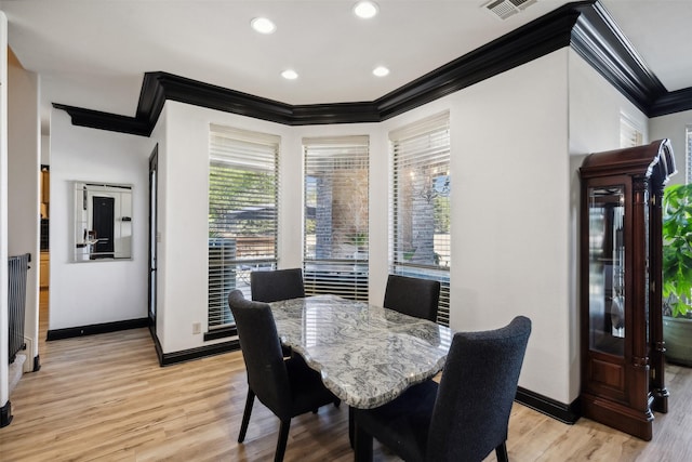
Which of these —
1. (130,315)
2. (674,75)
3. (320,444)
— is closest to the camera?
(320,444)

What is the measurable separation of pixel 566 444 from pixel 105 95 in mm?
5203

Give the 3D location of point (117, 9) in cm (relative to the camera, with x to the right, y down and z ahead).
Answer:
(-154, -150, 223)

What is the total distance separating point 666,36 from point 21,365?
5928 millimetres

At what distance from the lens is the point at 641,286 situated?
221 cm

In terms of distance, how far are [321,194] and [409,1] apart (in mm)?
2317

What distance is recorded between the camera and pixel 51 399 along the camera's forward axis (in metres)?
2.63

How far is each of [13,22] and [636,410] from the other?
5080mm

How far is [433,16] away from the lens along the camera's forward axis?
2285 millimetres

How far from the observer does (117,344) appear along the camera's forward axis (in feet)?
12.7

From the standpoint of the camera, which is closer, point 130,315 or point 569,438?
point 569,438

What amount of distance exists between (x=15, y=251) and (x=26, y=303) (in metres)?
0.51

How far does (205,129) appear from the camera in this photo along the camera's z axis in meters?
3.50

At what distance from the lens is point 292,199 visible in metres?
4.10

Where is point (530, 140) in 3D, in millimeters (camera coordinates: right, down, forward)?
(1402, -691, 2512)

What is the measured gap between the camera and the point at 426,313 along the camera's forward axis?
7.89 feet

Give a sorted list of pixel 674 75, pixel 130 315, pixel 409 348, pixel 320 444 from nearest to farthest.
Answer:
pixel 409 348 → pixel 320 444 → pixel 674 75 → pixel 130 315

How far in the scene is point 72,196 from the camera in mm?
4102

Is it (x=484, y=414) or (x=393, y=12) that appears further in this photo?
(x=393, y=12)

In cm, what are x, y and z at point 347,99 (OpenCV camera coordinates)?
(2, -152, 380)

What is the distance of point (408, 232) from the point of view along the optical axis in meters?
3.64

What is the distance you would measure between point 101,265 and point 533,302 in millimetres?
4904

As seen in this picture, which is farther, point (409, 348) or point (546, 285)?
point (546, 285)
